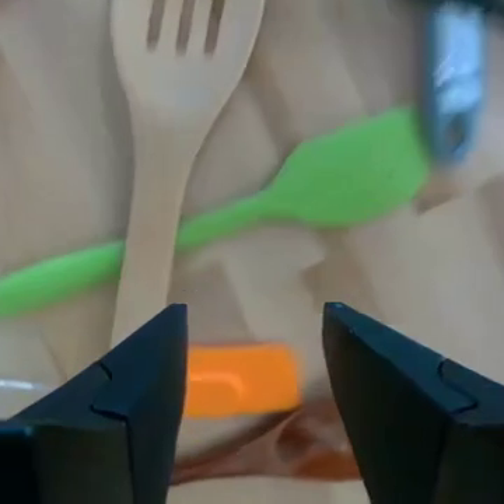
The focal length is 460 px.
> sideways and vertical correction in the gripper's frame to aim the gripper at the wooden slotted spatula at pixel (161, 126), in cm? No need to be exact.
Left 4 cm, then up 4 cm.
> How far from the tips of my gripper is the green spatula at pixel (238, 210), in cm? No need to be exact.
9 cm.
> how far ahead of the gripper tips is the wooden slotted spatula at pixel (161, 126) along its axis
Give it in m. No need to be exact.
0.10 m.
